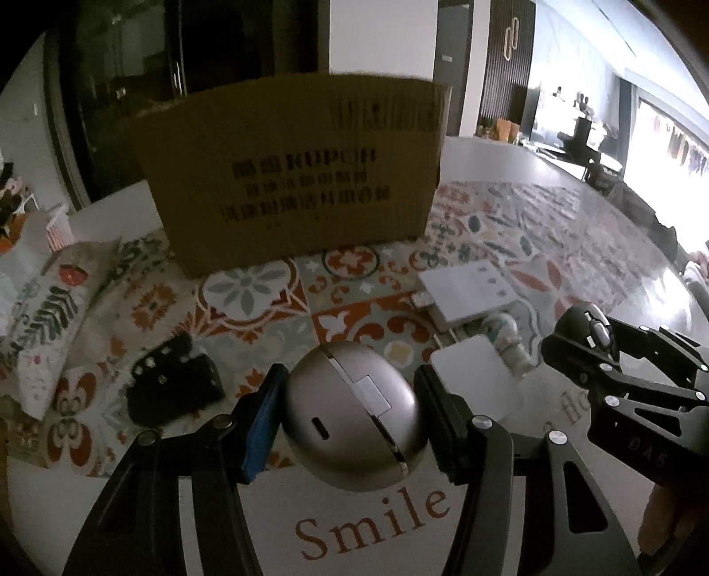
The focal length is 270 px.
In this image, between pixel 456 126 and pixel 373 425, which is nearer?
pixel 373 425

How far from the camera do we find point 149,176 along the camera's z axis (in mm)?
134

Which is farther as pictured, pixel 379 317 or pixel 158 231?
pixel 158 231

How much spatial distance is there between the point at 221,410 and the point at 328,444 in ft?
0.313

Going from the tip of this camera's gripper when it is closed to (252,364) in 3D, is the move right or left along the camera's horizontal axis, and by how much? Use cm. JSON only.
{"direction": "left", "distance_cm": 6.4}

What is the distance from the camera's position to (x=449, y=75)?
2106 millimetres

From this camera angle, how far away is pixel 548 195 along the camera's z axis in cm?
39.0

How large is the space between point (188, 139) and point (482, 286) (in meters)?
0.232

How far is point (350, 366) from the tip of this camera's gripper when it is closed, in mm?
36

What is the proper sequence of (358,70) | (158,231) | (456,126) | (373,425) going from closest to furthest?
(373,425) → (158,231) → (358,70) → (456,126)

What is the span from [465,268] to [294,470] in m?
0.187

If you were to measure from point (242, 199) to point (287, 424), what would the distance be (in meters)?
0.155

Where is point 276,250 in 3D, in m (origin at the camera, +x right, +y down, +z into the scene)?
(-0.063, -0.043, 0.219)

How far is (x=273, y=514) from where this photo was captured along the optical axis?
10.4cm

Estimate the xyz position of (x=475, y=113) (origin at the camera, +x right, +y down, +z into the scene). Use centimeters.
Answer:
(125.6, -190.0, 206.4)

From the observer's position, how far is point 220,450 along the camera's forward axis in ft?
0.201

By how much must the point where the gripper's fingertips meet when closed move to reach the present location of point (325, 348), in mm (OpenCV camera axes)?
(-10, -17, -27)

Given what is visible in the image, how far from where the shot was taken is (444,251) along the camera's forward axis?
0.247 metres

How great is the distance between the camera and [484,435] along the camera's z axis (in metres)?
0.066

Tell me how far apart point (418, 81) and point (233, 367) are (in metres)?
0.231

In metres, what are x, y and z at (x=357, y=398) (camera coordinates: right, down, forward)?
(0.002, 0.032, 0.087)

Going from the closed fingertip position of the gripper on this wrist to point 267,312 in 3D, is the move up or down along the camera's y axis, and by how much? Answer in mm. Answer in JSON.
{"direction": "up", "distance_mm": 27}

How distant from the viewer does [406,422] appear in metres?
0.085

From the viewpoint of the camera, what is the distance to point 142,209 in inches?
12.86

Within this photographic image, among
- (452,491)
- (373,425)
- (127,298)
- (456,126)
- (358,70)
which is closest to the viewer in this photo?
(373,425)

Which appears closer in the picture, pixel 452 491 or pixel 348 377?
pixel 348 377

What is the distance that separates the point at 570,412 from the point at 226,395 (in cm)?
23.6
